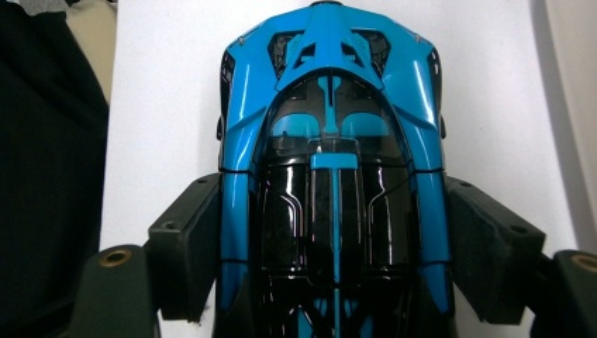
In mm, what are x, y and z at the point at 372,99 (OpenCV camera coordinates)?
(19, -18, 80)

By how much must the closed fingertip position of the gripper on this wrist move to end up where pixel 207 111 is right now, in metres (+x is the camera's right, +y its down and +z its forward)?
(-0.044, -0.029, 0.006)

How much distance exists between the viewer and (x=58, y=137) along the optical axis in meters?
0.187

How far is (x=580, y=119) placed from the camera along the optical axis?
4.34 inches

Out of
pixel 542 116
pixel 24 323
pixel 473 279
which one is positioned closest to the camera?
pixel 473 279

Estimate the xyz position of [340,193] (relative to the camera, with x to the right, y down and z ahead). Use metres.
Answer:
(0.009, 0.005, 0.064)

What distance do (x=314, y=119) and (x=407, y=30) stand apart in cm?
3.9

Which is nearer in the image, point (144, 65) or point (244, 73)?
point (244, 73)

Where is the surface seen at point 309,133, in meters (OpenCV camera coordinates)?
(0.003, -0.009, 0.077)

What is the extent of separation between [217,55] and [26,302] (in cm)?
19.1

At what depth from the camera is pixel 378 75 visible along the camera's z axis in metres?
0.082

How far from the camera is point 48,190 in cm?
18.3

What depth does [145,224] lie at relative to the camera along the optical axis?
0.109 m

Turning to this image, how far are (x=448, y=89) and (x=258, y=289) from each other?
0.100 metres

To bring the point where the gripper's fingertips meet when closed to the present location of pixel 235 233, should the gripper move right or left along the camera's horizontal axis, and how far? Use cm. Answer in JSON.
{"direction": "left", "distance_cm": 2.3}

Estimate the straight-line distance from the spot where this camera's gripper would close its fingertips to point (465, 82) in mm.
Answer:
68

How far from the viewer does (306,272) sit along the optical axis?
0.062 m

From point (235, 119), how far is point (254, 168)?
0.048 feet

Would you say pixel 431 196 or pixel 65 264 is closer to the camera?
pixel 431 196

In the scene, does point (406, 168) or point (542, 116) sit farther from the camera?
point (542, 116)

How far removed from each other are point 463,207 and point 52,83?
24.7 cm

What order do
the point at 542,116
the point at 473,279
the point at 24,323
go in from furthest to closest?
the point at 24,323 > the point at 542,116 > the point at 473,279

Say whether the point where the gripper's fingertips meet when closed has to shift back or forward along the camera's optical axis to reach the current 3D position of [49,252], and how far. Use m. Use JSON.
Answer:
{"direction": "forward", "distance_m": 0.073}

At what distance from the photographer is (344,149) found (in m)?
0.068

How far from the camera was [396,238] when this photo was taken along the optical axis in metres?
0.066

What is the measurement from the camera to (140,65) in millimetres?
124

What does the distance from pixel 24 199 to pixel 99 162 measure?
43mm
